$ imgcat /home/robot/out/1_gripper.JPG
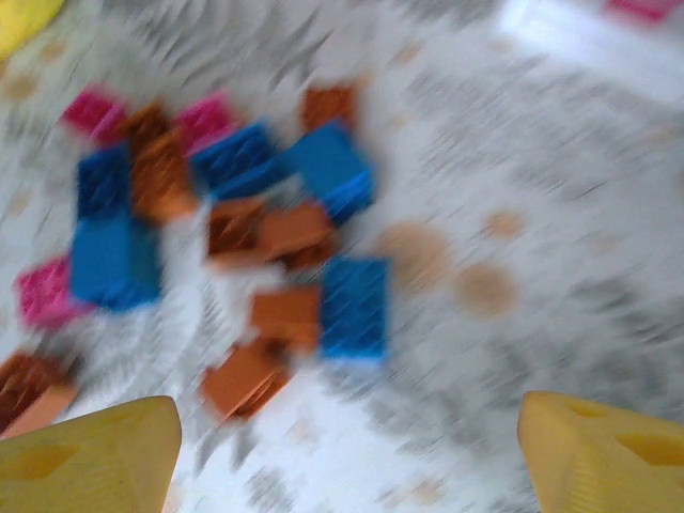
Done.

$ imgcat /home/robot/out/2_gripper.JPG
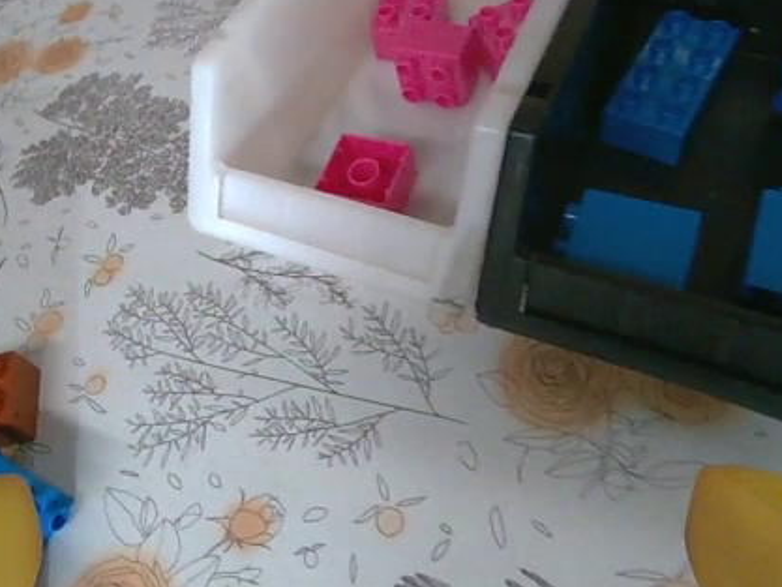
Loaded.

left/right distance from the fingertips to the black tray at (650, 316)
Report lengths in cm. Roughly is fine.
right: 9 centimeters
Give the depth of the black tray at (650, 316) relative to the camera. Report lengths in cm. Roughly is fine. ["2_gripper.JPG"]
about 22 centimeters
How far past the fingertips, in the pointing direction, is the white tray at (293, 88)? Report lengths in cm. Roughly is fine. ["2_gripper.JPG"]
about 24 centimeters
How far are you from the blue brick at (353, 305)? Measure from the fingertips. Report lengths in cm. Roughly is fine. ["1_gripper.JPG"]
about 10 centimeters
